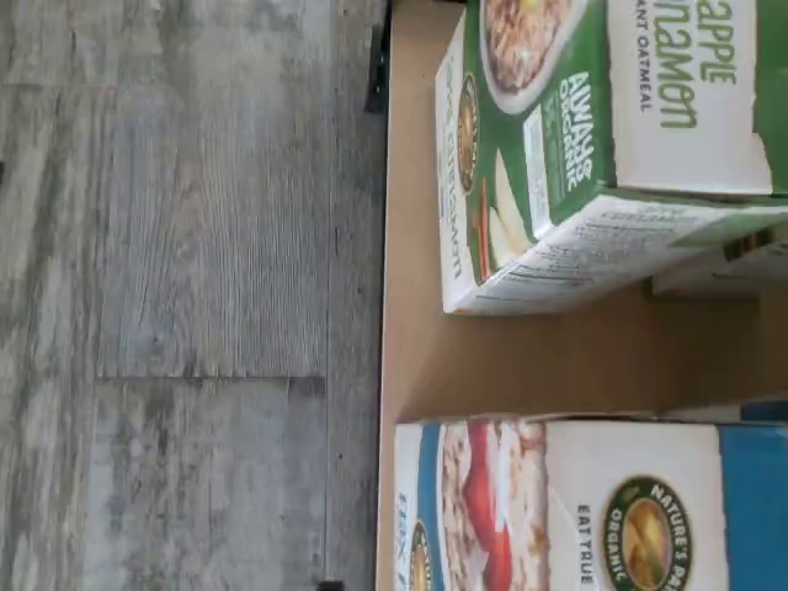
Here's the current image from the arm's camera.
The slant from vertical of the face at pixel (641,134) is 86 degrees.
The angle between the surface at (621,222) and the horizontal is 90 degrees.
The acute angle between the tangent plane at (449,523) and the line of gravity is 7 degrees.
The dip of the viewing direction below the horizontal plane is 77 degrees.
